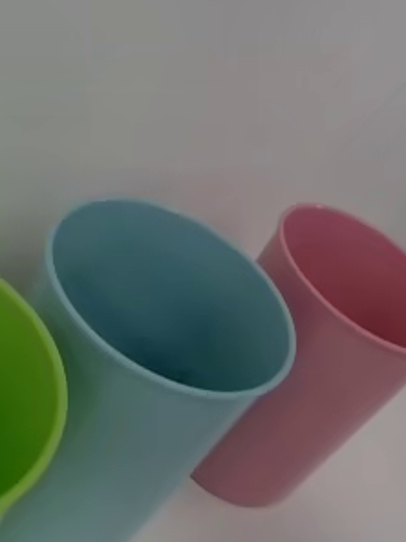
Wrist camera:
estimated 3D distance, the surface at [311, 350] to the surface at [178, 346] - 0.101 meters
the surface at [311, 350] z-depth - 0.518 meters
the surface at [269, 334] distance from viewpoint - 0.476 meters
